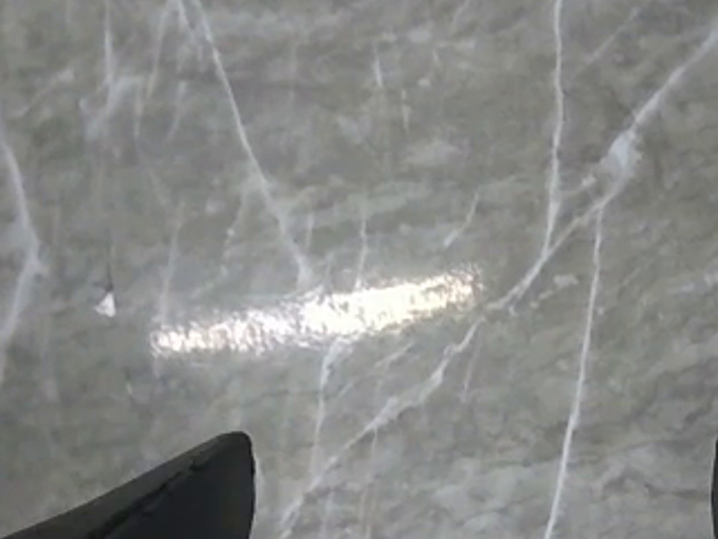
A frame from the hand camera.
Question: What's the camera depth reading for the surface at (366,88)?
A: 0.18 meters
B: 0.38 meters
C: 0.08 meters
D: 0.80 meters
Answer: B

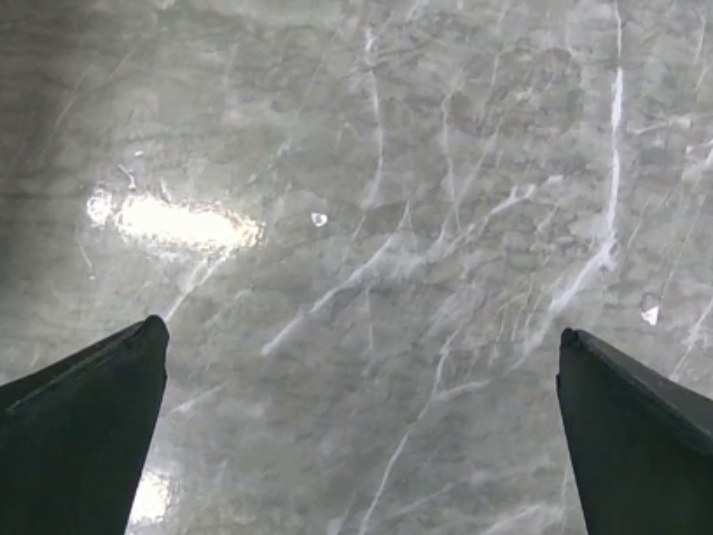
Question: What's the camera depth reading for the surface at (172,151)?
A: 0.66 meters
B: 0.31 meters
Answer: B

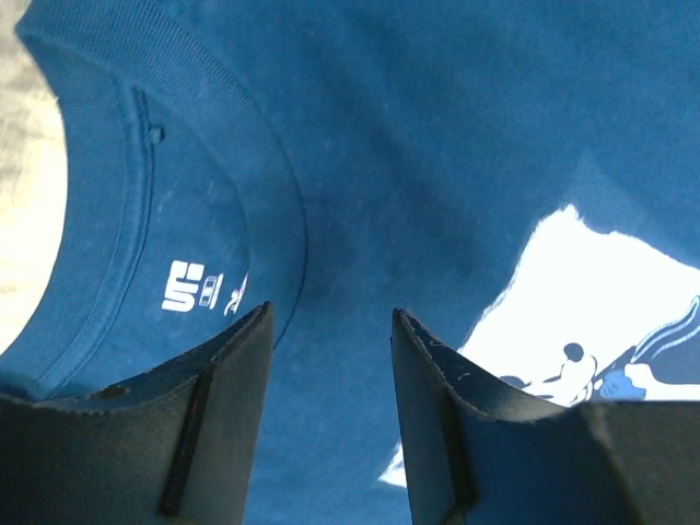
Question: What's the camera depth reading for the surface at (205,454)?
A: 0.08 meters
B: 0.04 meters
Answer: A

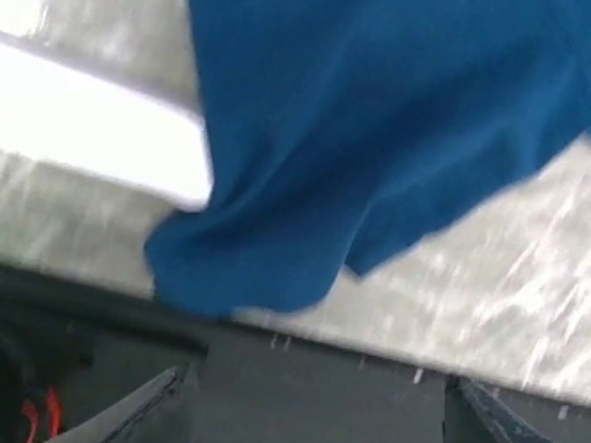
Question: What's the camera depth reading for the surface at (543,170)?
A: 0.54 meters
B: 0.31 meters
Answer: B

